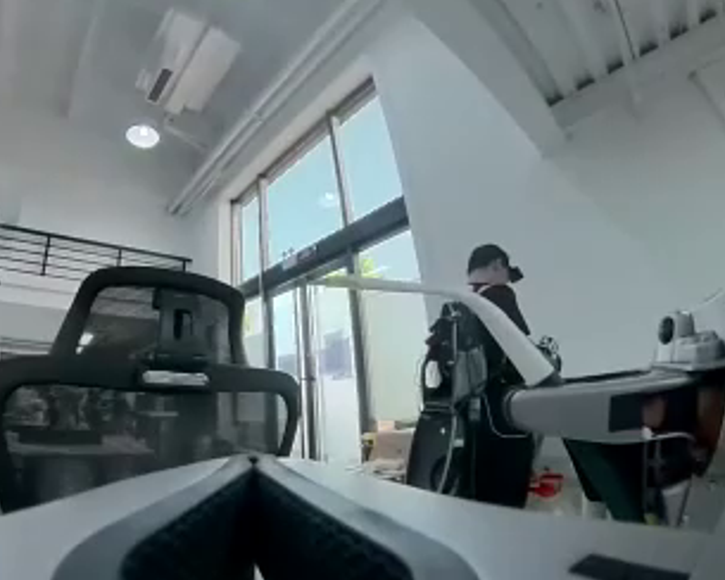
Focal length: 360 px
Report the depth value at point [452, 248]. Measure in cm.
About 285.7 centimetres from the camera.
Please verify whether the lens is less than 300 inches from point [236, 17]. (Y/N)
Y
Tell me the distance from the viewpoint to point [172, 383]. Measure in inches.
I'd estimate 16.8 inches.
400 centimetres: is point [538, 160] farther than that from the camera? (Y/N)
N
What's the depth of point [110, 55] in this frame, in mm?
Estimated at 3500 millimetres.
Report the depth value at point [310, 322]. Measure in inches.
Approximately 168.3 inches.
